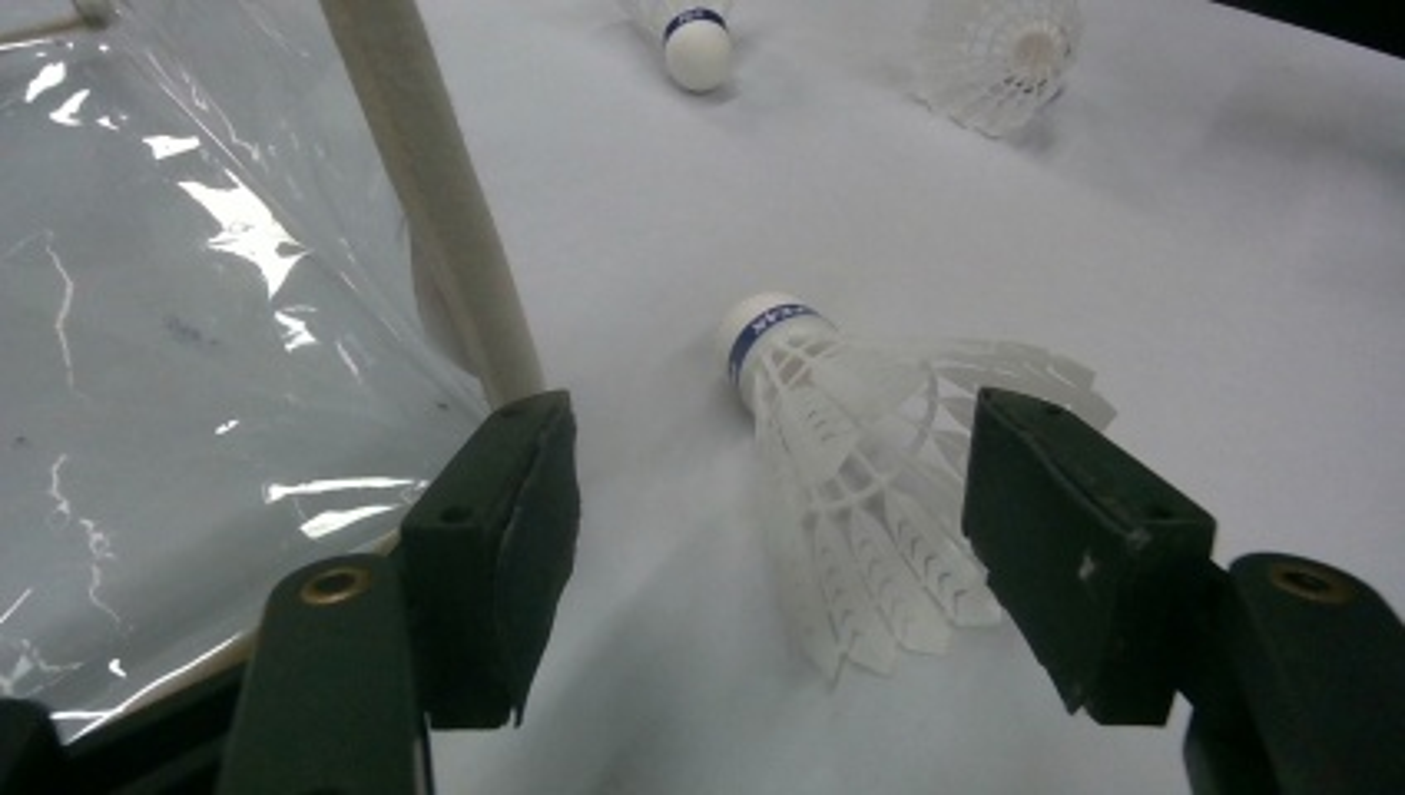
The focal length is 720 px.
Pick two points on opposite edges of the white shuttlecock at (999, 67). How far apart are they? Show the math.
Physical span ≈ 6.2 cm
Opposite edges: (919, 67), (1065, 67)
Apparent span = 1065 - 919 = 146 px
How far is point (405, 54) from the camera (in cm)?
8.4
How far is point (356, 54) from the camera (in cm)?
8.3
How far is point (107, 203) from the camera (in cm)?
19.5
